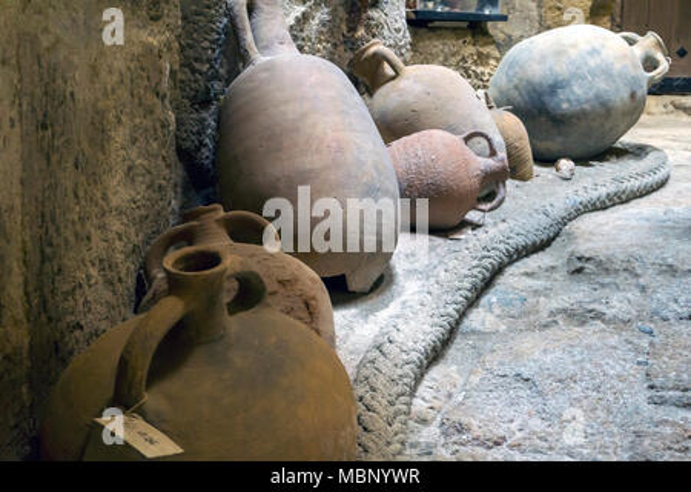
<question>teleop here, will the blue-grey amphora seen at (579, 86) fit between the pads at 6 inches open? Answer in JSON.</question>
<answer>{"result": false}</answer>
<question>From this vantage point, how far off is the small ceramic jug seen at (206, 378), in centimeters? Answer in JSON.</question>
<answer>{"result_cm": 133.8}</answer>
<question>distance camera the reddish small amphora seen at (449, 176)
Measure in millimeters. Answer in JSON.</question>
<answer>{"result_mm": 2231}</answer>
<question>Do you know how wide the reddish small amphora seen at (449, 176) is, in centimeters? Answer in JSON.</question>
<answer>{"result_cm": 19.5}</answer>
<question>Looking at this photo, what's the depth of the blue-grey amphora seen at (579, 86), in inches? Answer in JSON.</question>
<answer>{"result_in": 113.2}</answer>
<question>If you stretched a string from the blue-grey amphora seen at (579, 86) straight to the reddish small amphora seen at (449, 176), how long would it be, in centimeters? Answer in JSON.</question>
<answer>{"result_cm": 80.4}</answer>
